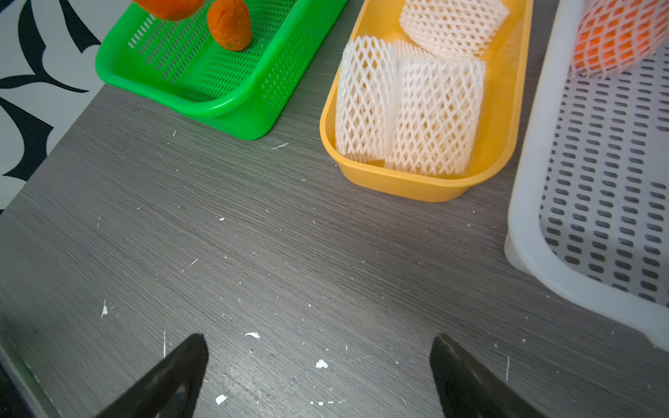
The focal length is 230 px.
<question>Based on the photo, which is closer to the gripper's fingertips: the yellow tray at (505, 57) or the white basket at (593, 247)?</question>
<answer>The white basket</answer>
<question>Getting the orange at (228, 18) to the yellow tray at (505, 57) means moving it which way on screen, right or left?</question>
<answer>Right</answer>
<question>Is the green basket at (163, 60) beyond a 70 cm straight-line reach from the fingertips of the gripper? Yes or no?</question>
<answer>No</answer>
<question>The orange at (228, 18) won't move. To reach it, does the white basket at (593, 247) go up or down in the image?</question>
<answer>Up</answer>
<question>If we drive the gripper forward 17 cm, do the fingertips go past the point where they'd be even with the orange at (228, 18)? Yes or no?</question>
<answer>No</answer>
